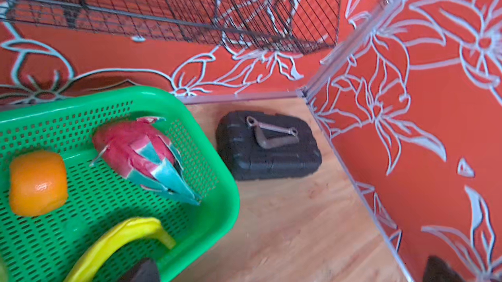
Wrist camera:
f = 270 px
If a left-to-right scan line sweeps across the photo, does it pass the gripper after or before the large orange near 37,169?
after
Using pixel coordinates with the origin at the top-left corner, does the large orange near 37,169 have a smaller x value than the dragon fruit near 141,154?
yes
Sliding the green basket near 40,237 straight sideways out of the frame, which way is the shorter trip, right or left?
left
